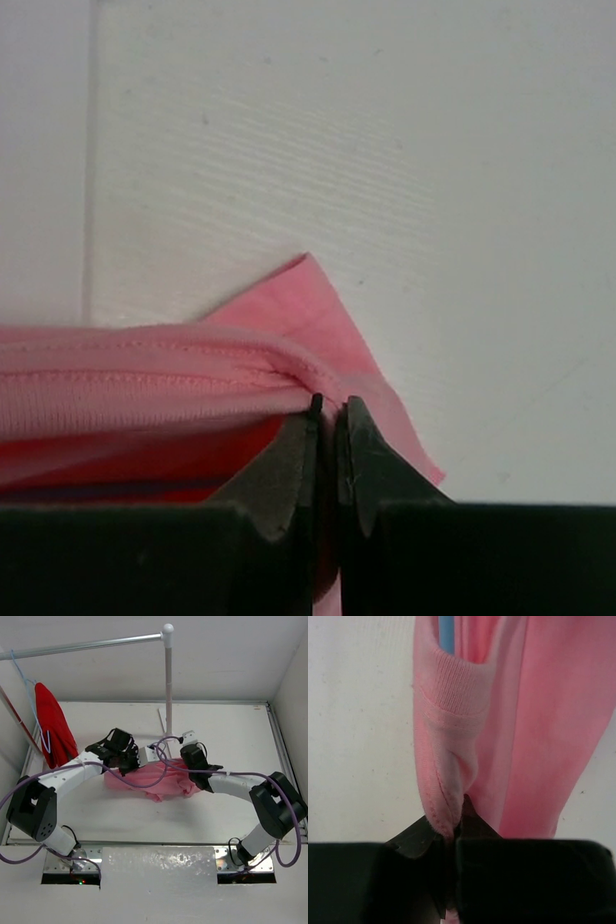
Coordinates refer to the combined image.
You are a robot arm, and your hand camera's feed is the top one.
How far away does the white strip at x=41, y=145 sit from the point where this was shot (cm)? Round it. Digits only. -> 19
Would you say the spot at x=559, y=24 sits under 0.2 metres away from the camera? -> No.
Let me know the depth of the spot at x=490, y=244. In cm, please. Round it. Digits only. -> 27
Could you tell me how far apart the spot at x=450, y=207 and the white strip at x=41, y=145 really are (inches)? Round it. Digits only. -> 7
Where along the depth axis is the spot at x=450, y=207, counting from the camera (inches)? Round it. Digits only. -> 10
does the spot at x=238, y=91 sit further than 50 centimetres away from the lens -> No.
